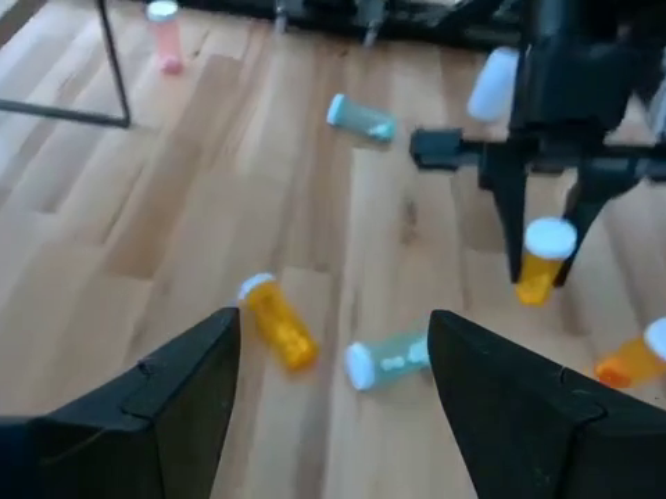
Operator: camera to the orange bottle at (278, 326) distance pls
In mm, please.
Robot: It's roughly 288 millimetres from the lens.
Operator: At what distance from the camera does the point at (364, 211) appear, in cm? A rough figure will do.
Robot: It's 38 centimetres away.
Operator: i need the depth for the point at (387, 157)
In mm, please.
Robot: 421 millimetres.
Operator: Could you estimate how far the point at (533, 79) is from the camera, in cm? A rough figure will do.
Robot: 27 centimetres, roughly.
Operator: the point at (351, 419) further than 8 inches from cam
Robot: yes
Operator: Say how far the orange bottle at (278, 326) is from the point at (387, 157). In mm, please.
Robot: My estimate is 208 millimetres.
